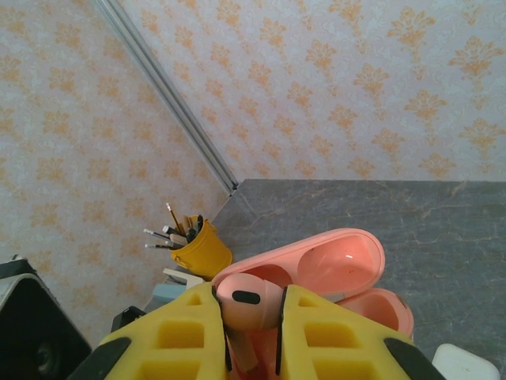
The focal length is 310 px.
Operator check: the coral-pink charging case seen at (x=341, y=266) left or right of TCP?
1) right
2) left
1
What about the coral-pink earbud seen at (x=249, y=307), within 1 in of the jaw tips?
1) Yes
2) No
1
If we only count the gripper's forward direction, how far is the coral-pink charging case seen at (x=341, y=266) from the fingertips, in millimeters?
15 mm.
